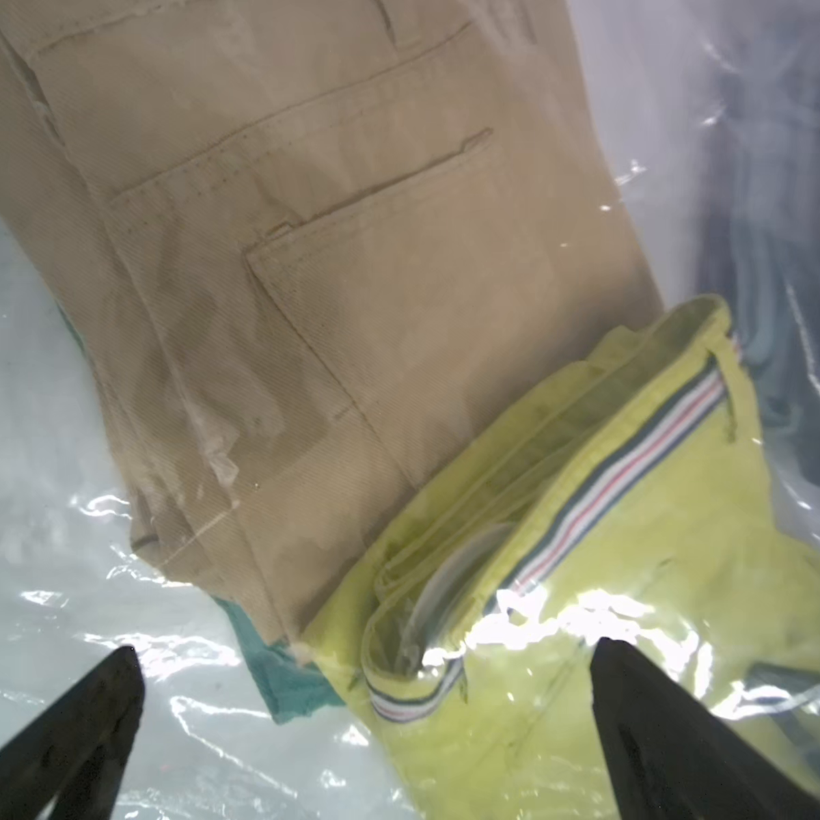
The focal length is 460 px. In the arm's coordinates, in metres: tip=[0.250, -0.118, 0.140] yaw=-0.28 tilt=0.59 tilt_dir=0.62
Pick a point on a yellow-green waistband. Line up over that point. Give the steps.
Yellow-green waistband: at (618, 482)
Spot straight below the gripper: (290, 543)
Error right in the picture ≈ 0.117 m
Error up in the picture ≈ 0.021 m
Picture right, in the arm's axes = (cos(yaw), sin(yaw)) = (cos(-0.28), sin(-0.28)) = (0.961, -0.276)
Picture up, in the arm's axes = (-sin(yaw), cos(yaw)) = (0.276, 0.961)
Move = error right × picture right + error up × picture up = 0.117 × (0.961, -0.276) + 0.021 × (0.276, 0.961) = (0.118, -0.012) m
Goal = tip + move = (0.250, -0.118) + (0.118, -0.012) = (0.368, -0.130) m
Length of the move = √(0.118² + (-0.012)²) = 0.119 m
Lined up already (within 0.02 m)? 0.119 ≥ 0.02, so no
